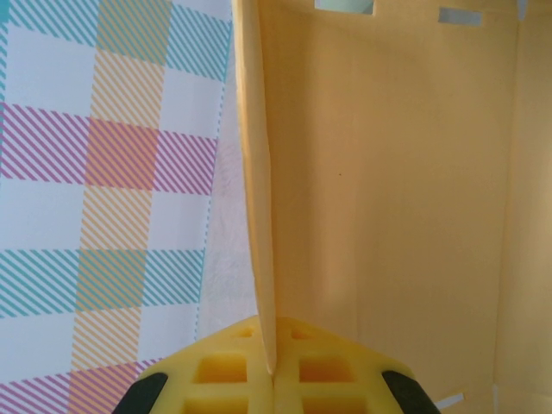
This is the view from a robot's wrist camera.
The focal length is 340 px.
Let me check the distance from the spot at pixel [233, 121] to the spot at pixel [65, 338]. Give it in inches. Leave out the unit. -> 14.7
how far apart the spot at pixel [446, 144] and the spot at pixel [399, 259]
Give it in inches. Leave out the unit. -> 1.8
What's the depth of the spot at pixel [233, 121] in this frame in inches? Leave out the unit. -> 17.7
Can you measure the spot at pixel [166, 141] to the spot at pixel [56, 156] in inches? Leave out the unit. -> 5.5
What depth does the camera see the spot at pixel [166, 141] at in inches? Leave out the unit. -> 19.1
